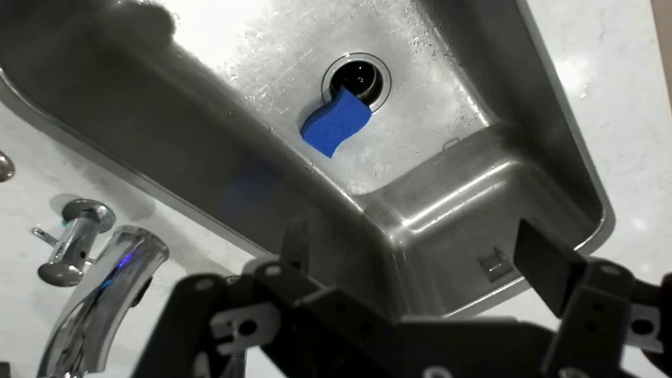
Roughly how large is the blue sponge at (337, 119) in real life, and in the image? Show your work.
Physical size ≈ 11.2 cm
Edge pixels: (311, 145), (358, 100)
Size in the image = √((358 − 311)² + (145 − 100)²) = 65 px
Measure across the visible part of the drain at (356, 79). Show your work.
Physical size ≈ 11.3 cm
Edge pixels: (325, 73), (390, 86)
Size in the image = √((390 − 325)² + (86 − 73)²) = 66 px
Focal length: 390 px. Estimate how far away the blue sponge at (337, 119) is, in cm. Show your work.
Depth = focal length × physical size ÷ size in the image = 390 × 11.2 ÷ 65 = 67.2 cm
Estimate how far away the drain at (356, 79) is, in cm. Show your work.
Depth = focal length × physical size ÷ size in the image = 390 × 11.3 ÷ 66 = 66.8 cm
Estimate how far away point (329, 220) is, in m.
0.741
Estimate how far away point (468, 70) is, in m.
0.627
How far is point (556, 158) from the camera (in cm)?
62.3
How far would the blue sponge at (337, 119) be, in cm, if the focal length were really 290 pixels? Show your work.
Depth = focal length × physical size ÷ size in the image = 290 × 11.2 ÷ 65 = 50.0 cm
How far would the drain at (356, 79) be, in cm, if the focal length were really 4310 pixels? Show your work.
Depth = focal length × physical size ÷ size in the image = 4310 × 11.3 ÷ 66 = 737.9 cm
